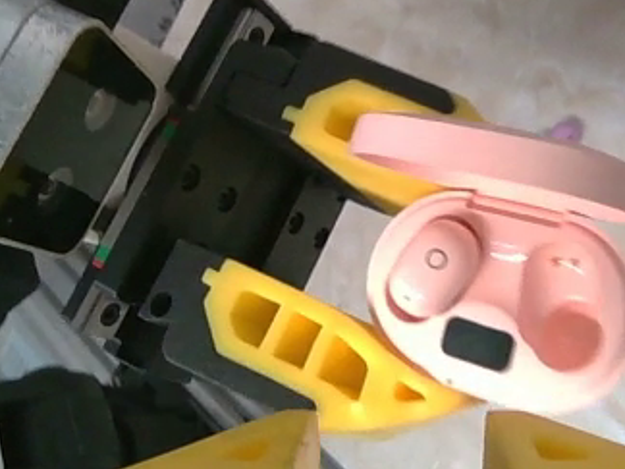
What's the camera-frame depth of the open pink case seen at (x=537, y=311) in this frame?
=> 150 millimetres
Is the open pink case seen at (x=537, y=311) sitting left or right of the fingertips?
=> Right
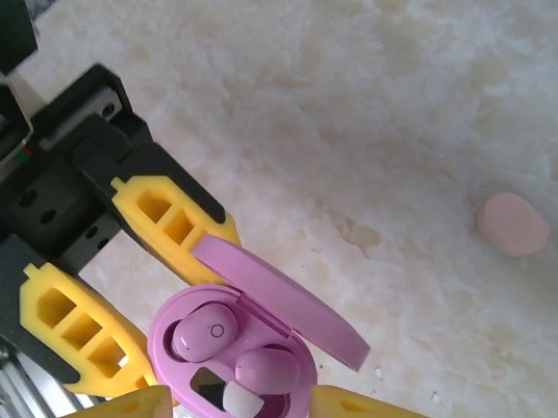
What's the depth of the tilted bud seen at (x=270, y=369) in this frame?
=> 127 millimetres
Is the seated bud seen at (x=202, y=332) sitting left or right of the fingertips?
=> Left
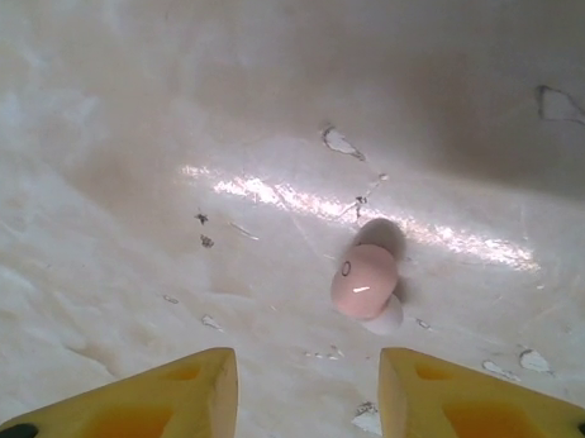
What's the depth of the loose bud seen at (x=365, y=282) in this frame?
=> 129 millimetres
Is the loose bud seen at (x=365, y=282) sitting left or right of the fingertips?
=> Right
